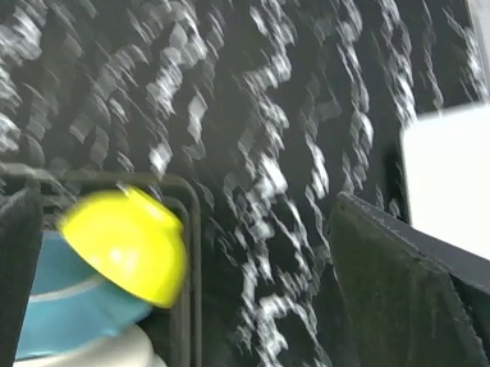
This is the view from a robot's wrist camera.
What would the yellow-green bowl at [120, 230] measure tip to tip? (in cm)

Around 10.5 centimetres, longest side.

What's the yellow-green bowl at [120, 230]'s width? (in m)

I'd say 0.073 metres.

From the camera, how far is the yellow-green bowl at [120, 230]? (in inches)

14.9 inches, roughly.

